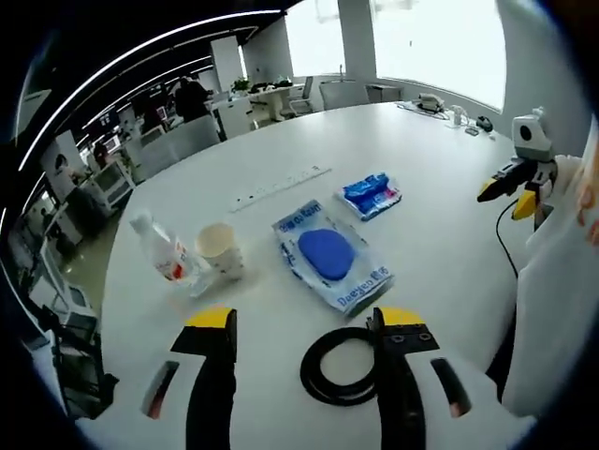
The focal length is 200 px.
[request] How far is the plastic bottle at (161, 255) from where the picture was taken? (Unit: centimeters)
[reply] 21.1 centimeters
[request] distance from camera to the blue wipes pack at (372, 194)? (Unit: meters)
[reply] 0.406 meters
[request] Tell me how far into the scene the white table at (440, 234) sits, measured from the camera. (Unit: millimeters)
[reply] 321 millimeters
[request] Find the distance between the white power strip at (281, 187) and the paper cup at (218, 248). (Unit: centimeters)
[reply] 25.3 centimeters
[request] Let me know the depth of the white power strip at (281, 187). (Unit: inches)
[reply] 19.1 inches
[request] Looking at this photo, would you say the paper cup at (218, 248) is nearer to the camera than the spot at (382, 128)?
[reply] Yes
